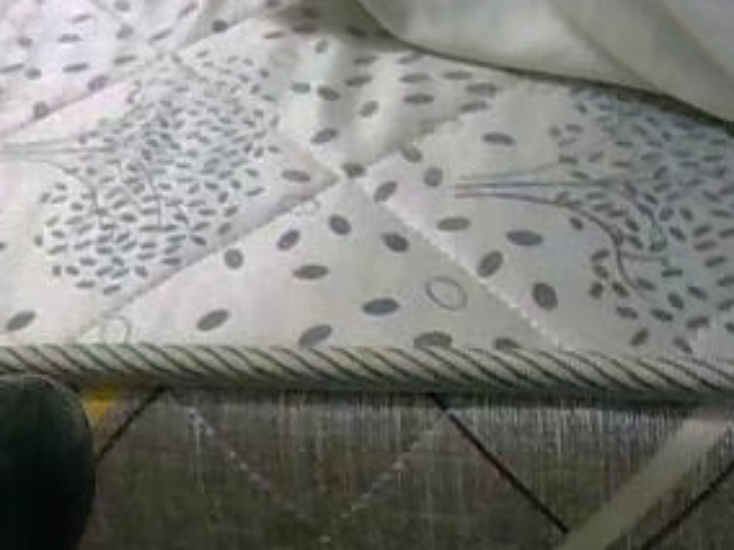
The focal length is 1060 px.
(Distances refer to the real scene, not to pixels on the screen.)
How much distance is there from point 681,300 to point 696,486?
0.043m

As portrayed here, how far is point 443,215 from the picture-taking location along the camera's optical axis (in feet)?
0.896

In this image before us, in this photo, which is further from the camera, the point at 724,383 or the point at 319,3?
the point at 319,3

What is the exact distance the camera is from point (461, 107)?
30.7 centimetres

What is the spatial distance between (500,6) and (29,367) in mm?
164

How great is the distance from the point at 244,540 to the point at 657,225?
126 mm

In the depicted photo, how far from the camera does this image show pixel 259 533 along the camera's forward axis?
0.826 ft

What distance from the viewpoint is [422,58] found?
1.083 ft

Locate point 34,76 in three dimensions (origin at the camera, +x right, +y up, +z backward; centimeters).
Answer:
(-11.2, 6.6, -36.0)

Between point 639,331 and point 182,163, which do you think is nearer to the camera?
point 639,331

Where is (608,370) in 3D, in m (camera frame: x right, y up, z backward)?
(0.052, -0.021, -0.226)

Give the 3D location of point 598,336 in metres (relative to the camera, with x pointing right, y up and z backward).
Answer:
(0.052, -0.014, -0.237)

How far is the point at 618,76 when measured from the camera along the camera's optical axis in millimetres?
292

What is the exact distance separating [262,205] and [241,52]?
0.267 ft

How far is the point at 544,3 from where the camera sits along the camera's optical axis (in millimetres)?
297

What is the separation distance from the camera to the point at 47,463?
0.294ft

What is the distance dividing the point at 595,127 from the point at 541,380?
90 mm

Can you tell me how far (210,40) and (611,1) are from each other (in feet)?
0.466

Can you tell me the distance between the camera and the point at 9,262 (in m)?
0.288

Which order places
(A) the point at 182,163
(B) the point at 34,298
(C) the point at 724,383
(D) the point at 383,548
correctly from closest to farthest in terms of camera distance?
(C) the point at 724,383 → (D) the point at 383,548 → (B) the point at 34,298 → (A) the point at 182,163

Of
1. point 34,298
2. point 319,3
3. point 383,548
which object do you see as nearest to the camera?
point 383,548

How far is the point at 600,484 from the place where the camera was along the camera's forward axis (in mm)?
228

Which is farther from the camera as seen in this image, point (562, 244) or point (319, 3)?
point (319, 3)
